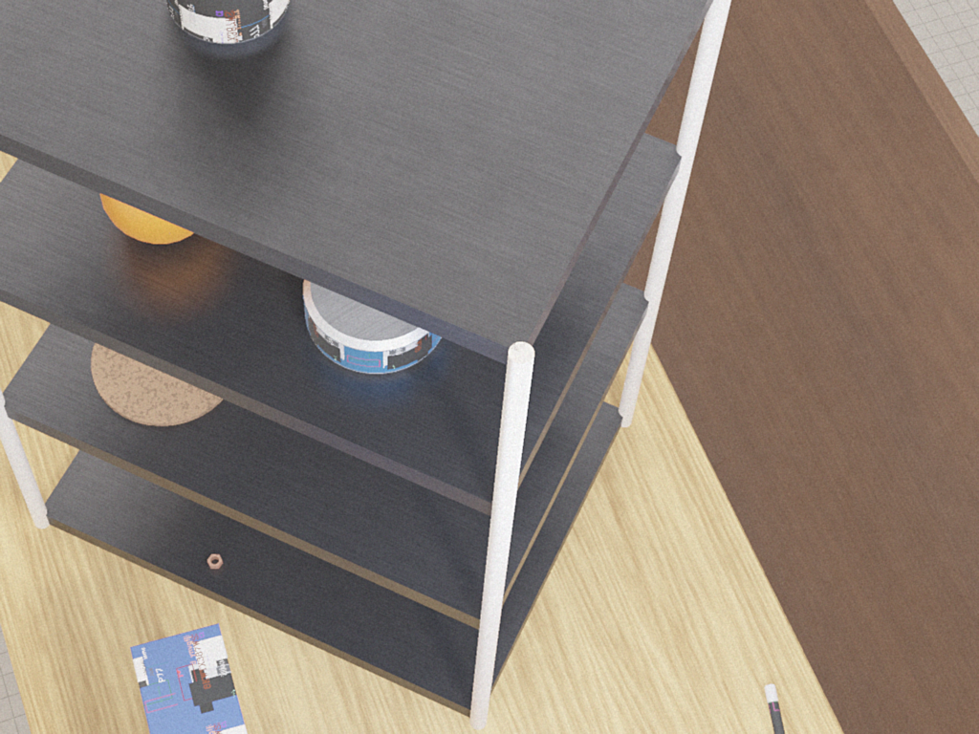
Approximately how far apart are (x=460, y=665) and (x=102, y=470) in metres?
0.320

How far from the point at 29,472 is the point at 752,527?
2.850 ft

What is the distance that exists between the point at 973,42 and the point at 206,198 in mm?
2229

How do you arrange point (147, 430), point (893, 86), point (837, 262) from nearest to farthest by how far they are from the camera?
1. point (147, 430)
2. point (893, 86)
3. point (837, 262)

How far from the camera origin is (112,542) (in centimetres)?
141.8

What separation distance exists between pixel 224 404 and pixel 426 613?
0.241 m

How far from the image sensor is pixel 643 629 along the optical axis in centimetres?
142.0

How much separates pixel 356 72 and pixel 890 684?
3.216 feet

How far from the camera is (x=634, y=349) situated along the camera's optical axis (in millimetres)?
1402

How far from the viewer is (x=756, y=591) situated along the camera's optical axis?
4.724 feet

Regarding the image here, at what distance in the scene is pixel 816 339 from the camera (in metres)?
1.650

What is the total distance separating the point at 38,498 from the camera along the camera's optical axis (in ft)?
4.592

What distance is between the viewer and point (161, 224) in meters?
1.092

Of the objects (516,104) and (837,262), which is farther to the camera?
(837,262)

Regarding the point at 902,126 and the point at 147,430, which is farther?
the point at 902,126

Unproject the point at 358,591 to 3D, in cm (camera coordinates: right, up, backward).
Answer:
(-10.0, -17.0, -140.7)

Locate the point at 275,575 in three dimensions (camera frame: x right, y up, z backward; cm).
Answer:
(-16.2, -15.9, -141.0)

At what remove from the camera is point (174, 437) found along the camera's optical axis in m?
1.267

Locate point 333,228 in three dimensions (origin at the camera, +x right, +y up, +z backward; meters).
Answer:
(-0.079, 0.069, -0.934)

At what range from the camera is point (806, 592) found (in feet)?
6.140

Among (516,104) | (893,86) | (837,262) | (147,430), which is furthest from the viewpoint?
(837,262)

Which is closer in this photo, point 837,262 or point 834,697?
point 837,262

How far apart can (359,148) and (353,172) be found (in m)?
0.015
